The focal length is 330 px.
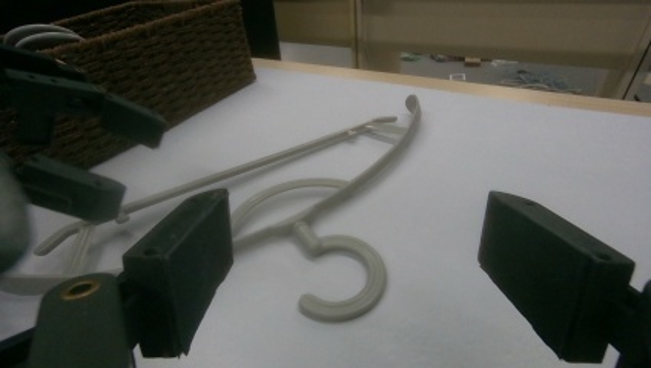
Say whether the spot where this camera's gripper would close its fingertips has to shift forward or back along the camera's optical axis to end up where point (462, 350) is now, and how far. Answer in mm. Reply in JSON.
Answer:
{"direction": "forward", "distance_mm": 62}

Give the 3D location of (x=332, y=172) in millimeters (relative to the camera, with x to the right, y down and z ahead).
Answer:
(8, -12, 316)

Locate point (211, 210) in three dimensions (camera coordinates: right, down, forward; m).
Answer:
(-0.029, 0.007, 0.087)

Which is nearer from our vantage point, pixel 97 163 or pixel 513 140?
pixel 513 140

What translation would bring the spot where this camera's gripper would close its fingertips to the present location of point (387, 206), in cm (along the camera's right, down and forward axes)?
(4.3, 0.9, 16.0)

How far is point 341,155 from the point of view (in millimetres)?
338

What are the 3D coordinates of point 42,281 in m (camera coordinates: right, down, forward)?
(-0.197, 0.068, 0.232)

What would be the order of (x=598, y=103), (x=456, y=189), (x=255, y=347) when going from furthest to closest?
1. (x=598, y=103)
2. (x=456, y=189)
3. (x=255, y=347)

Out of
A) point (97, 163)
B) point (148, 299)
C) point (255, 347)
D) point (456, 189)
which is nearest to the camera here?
point (148, 299)

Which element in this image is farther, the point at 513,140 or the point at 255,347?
the point at 513,140

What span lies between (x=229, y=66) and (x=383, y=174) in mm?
309

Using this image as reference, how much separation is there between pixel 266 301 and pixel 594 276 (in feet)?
0.592

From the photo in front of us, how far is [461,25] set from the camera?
4.477 feet

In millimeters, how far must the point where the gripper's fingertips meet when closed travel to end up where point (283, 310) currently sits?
120

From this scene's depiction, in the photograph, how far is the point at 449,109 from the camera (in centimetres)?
39.8

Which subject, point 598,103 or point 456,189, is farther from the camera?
point 598,103

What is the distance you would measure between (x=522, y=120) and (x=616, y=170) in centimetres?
10.6

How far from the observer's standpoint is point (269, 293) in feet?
0.706

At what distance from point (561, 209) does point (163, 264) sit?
281mm

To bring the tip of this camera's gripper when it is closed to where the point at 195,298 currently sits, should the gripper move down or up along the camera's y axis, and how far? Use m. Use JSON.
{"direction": "down", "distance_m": 0.018}

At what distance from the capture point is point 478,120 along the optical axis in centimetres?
37.1

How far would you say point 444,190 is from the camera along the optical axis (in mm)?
281

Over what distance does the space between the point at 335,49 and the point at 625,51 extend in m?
1.127

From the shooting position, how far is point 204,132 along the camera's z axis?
15.96 inches

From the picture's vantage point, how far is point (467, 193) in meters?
0.275

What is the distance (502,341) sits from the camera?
6.95 inches
